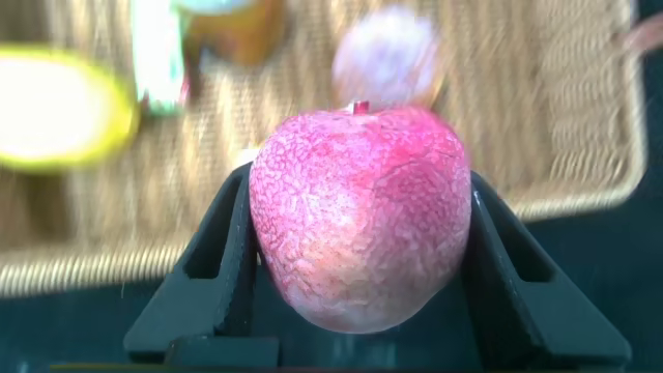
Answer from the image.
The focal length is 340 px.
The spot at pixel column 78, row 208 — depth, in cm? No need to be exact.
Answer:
22 centimeters
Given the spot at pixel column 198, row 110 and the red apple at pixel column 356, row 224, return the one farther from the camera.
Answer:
The spot at pixel column 198, row 110
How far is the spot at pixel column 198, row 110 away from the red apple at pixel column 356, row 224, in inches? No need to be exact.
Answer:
8 inches
